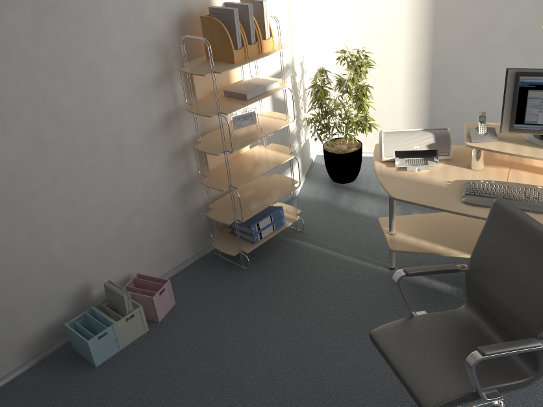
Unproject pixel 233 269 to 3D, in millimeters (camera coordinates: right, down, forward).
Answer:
(-260, 455, 3966)

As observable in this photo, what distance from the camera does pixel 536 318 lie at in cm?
219

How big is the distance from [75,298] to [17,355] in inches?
16.7

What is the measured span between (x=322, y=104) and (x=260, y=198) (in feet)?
3.49

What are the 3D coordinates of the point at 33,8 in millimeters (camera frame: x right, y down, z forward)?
(-1152, -947, 2833)

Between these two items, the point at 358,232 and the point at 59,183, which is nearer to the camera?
the point at 59,183

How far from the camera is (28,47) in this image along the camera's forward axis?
2867 mm

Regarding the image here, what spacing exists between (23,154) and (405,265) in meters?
2.40

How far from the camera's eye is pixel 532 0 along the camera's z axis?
428 centimetres

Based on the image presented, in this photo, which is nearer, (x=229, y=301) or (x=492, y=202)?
(x=492, y=202)

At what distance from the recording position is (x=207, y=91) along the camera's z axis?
3.70 m

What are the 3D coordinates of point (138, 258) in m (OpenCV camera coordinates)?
(-0.86, 0.35, 3.75)

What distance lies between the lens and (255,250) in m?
4.14

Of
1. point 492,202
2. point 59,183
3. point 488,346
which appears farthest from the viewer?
point 59,183

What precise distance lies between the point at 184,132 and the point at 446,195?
1.69 m

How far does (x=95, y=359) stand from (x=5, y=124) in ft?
4.46

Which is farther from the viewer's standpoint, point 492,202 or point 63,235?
point 63,235

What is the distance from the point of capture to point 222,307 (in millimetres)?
3630

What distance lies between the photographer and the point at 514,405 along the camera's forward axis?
9.05 feet

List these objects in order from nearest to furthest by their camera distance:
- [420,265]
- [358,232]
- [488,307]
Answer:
[488,307] → [420,265] → [358,232]

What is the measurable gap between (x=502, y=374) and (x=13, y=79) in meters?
2.61

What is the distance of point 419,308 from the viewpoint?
11.3 ft

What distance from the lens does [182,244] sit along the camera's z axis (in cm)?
401
